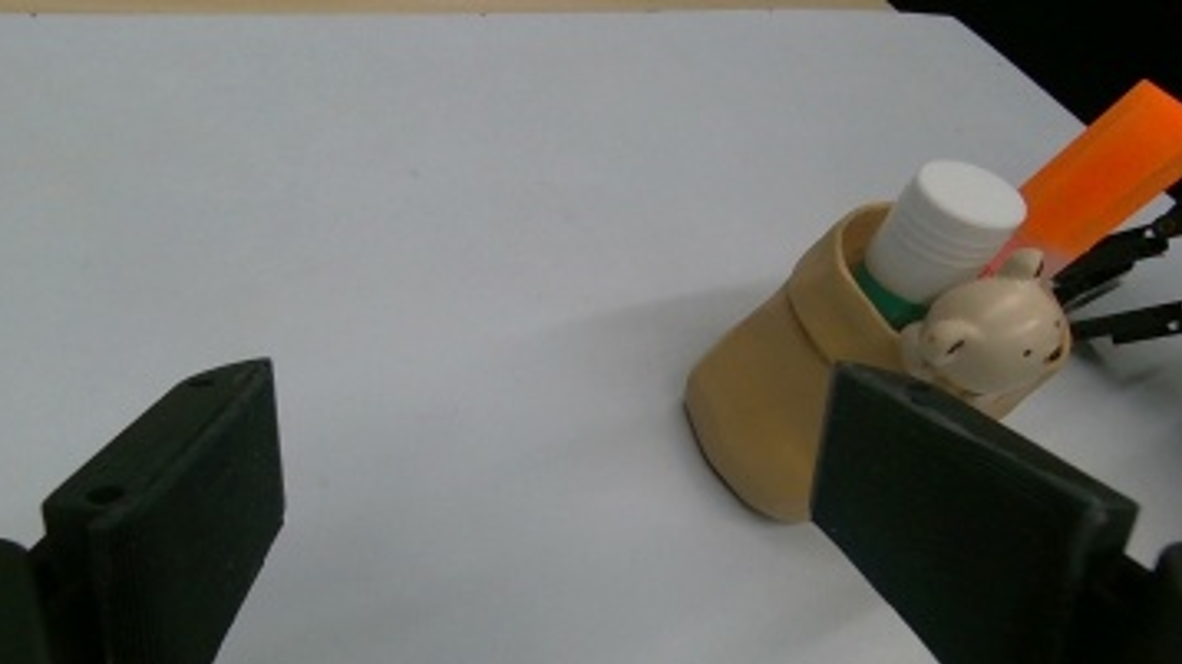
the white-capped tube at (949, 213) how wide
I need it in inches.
1.0 in
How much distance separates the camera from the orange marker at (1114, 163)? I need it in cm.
18.2 cm
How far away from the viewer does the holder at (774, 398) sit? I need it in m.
0.208 m
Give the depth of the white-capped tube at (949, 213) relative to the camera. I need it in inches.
6.4 in
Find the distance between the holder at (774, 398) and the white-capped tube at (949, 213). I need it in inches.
2.6 in
